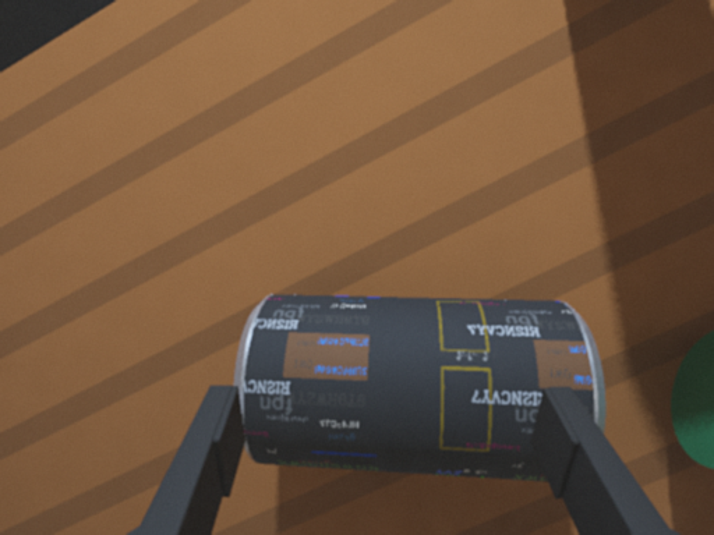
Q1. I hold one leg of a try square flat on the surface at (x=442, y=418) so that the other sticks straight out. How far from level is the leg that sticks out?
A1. 88°

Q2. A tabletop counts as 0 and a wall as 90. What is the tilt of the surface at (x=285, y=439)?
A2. 23°

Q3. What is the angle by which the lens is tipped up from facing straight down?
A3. 6°

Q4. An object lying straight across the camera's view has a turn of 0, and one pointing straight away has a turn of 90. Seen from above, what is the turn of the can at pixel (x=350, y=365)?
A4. 1°

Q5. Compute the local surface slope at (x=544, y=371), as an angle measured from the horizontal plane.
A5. 25°

